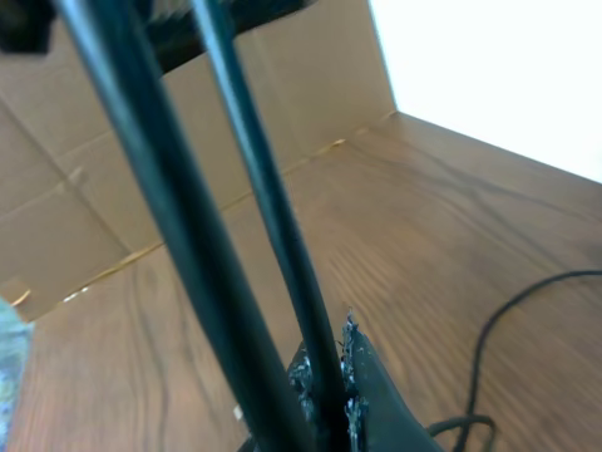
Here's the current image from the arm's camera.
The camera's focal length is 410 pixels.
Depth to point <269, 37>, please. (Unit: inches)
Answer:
~27.2 in
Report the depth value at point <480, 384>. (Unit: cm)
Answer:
~35.8 cm
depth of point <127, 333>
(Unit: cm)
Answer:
~61.3 cm
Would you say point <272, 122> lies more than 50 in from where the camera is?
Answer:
no
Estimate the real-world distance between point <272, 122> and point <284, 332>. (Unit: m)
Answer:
~0.416 m
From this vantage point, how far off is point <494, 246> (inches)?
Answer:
~18.5 in
